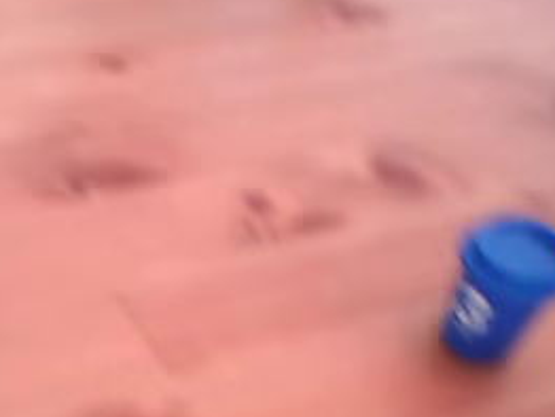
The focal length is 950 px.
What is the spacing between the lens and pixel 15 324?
29.4 cm

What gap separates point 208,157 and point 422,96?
12.4cm

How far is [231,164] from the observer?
0.388 m

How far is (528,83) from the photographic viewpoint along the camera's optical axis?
1.614 ft

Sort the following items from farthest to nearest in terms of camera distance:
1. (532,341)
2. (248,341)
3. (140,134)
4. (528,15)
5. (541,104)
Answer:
(528,15)
(541,104)
(140,134)
(532,341)
(248,341)

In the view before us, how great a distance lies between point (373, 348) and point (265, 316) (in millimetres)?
37

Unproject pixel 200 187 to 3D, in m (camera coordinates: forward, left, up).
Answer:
(0.371, 0.030, 0.008)

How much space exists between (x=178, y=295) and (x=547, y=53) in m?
0.285

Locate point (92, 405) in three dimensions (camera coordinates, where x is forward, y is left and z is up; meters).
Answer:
(0.275, 0.054, -0.058)

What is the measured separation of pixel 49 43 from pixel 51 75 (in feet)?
0.090

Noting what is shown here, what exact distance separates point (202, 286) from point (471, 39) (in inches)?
10.07

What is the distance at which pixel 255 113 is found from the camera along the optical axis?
0.422 meters

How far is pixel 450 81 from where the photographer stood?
1.571 ft

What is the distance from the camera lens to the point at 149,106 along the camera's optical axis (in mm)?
410

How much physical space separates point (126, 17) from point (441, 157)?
0.543 feet

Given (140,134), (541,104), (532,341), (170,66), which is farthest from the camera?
(541,104)

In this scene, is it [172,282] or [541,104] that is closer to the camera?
[172,282]

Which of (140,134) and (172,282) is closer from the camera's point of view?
(172,282)

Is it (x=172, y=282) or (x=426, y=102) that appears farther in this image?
(x=426, y=102)

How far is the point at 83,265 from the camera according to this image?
12.69 inches

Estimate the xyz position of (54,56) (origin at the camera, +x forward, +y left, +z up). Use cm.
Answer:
(42.6, 9.9, 6.8)

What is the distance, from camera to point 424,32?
516mm

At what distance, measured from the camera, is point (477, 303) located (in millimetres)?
310
